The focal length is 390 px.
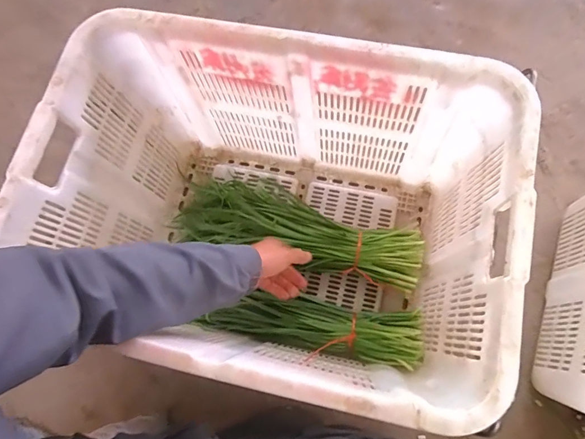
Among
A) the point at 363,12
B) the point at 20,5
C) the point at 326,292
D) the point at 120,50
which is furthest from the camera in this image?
the point at 20,5

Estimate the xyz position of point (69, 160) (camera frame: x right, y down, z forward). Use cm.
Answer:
(-33.2, -8.7, 59.6)

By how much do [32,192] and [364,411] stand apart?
0.520 m

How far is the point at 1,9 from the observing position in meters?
1.218

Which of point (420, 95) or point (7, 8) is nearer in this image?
point (420, 95)

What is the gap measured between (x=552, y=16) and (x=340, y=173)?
2.244 ft

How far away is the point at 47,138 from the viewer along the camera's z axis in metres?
0.559

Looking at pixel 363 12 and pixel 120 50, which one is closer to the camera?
pixel 120 50

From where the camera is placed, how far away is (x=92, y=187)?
2.146 ft

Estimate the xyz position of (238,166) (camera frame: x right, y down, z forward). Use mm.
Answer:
(-122, -121, 896)

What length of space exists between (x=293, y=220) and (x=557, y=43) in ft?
2.597

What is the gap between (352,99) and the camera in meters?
0.640

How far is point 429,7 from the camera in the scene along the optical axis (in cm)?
99.9

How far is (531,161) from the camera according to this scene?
0.466 m

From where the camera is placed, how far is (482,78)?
0.518 m

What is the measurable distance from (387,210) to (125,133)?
1.774 feet

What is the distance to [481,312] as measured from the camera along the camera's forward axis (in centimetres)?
48.7

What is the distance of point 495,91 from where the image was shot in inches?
20.52

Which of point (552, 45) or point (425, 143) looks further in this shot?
point (552, 45)

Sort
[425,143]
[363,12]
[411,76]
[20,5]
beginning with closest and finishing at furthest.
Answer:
1. [411,76]
2. [425,143]
3. [363,12]
4. [20,5]

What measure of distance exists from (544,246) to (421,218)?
0.259 m

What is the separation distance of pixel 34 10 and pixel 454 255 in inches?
54.05

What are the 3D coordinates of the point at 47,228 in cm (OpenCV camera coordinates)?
(-35.9, 1.3, 58.5)
